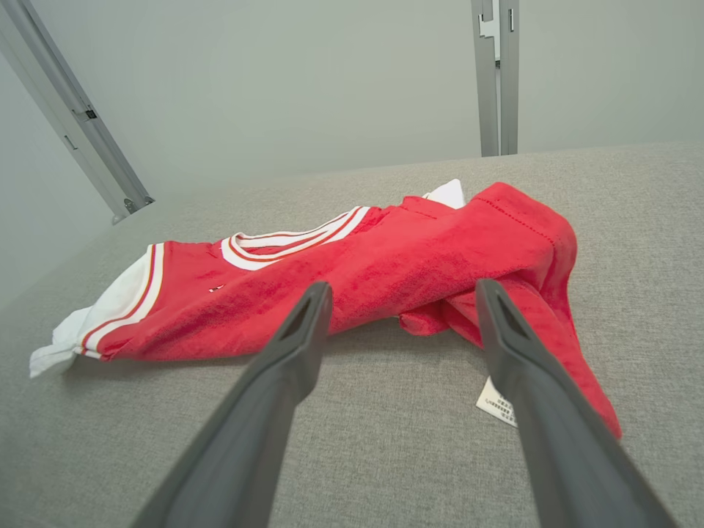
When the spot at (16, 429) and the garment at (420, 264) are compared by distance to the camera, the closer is the garment at (420, 264).
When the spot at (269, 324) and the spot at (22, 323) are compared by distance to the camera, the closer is the spot at (269, 324).
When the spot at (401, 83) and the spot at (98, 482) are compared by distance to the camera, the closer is the spot at (98, 482).
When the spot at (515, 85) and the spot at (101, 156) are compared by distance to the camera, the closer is the spot at (515, 85).
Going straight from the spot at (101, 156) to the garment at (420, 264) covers 110.6 cm.
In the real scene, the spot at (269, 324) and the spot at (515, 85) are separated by 65.9 cm, point to point.
